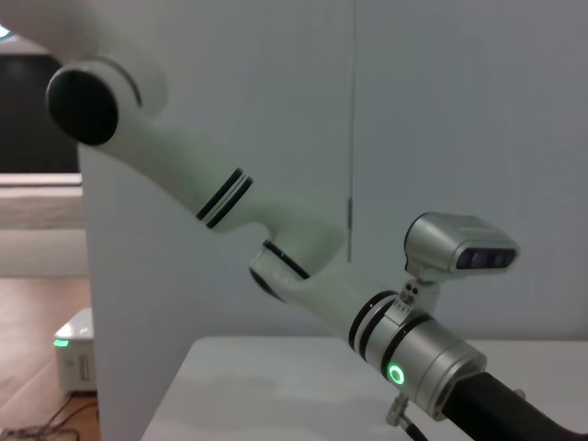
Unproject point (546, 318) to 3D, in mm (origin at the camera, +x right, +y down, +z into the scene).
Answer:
(363, 141, 829)

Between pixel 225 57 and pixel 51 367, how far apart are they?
200.6 cm

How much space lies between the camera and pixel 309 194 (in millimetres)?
788

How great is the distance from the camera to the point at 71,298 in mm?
3206

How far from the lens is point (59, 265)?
370.9cm

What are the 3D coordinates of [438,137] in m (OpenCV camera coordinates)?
(0.191, -0.118, 0.770)

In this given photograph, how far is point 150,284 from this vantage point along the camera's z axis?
0.83 meters

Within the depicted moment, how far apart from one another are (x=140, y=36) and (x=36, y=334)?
2320 millimetres

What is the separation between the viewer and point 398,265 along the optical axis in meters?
0.81

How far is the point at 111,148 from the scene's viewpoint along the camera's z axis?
0.44 m

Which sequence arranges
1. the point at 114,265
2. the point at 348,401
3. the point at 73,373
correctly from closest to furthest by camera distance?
the point at 348,401, the point at 114,265, the point at 73,373

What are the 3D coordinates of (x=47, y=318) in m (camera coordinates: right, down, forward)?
(-1.294, 0.488, 2.875)

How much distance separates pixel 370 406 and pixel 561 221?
1.316ft

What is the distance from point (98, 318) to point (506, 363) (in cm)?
58.7

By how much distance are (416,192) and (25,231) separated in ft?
14.88

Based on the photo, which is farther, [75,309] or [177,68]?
[75,309]

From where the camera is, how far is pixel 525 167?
2.558ft

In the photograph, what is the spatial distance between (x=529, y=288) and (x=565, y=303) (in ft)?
0.20

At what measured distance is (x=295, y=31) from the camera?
73.8 cm

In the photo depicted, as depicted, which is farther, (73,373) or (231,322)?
(73,373)

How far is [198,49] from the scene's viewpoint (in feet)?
2.44

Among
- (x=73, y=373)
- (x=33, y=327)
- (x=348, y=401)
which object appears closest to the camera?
(x=348, y=401)
